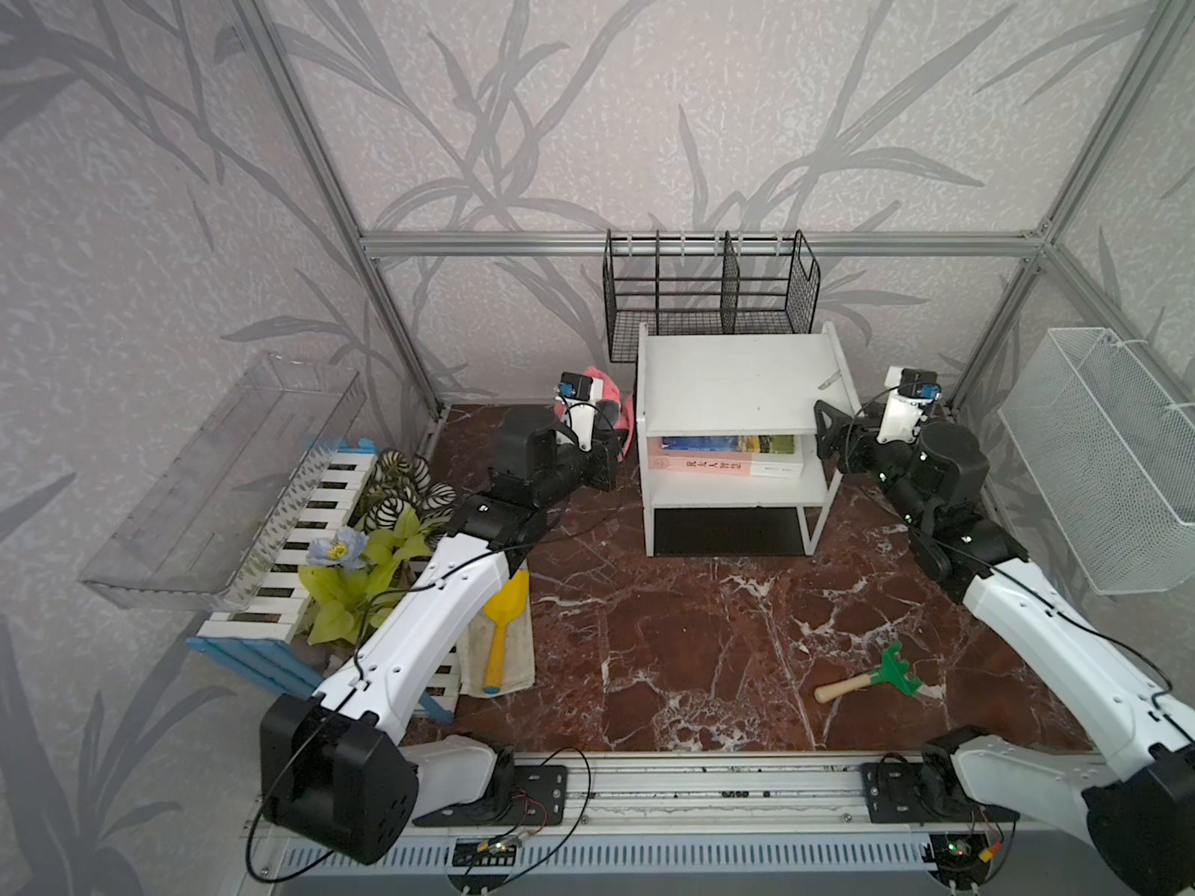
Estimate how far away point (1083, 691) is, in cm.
44.9
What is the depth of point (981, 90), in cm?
80.9
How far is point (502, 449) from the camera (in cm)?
56.1
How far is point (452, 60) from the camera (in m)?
0.77
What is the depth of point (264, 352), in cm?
76.3
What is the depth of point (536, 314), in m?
1.11
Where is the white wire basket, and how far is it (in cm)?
(1118, 501), 80.4 cm
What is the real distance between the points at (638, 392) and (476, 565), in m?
0.32
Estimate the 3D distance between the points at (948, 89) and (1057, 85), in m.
0.16
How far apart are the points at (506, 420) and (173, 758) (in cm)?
55.5
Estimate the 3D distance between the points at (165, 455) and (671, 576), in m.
0.70
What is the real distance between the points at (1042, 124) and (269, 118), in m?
1.14
